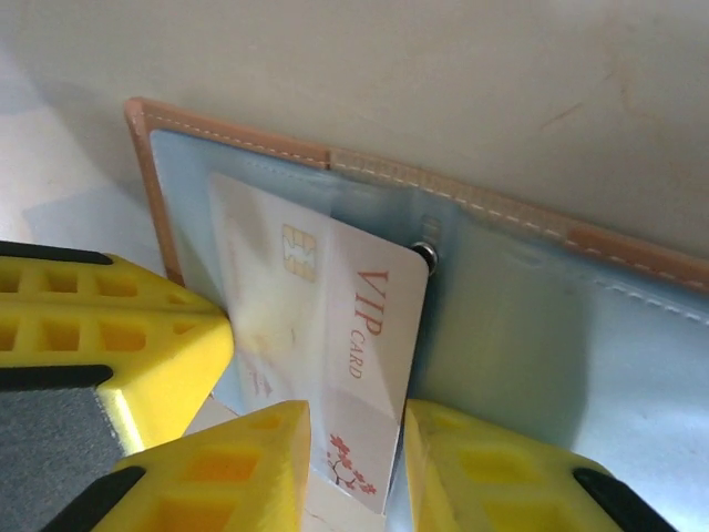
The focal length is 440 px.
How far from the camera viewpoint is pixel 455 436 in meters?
0.073

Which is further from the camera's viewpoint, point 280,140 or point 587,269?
point 280,140

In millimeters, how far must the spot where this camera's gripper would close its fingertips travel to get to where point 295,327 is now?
26

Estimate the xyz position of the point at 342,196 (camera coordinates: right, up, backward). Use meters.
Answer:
(-0.002, 0.013, -0.081)

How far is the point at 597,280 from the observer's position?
6.2 centimetres

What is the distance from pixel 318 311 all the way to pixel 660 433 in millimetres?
64

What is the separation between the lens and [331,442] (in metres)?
0.114

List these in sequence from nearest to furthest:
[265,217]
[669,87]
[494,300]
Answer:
[669,87], [494,300], [265,217]

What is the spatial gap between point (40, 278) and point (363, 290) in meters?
0.079

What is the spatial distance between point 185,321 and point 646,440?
9.8 cm

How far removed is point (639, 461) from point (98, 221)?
17.5 centimetres

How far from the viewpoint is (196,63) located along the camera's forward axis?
0.314ft

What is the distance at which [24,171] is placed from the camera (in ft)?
0.598

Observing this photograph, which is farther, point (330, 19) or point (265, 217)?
point (265, 217)

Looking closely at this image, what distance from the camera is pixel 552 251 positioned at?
65 mm

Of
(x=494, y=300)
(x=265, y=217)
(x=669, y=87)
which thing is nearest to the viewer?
(x=669, y=87)

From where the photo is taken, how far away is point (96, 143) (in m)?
0.137

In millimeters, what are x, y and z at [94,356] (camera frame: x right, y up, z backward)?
(-54, -19, -90)

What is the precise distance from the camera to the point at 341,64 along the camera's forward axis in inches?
2.96

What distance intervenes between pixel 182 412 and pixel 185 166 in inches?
2.39

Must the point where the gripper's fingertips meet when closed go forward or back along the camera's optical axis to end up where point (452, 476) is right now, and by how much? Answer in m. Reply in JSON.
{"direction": "back", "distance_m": 0.032}

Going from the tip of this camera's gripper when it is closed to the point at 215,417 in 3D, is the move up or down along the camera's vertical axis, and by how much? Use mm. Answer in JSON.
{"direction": "down", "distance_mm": 26}

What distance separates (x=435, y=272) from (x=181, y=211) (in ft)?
0.233

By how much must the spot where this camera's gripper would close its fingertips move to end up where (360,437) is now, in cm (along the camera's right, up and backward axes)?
(0.1, -0.8, -1.1)

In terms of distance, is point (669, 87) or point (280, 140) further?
point (280, 140)

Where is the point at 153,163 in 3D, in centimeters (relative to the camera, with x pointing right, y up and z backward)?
(-5.2, 2.7, -11.4)

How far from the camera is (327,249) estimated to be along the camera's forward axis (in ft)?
0.285
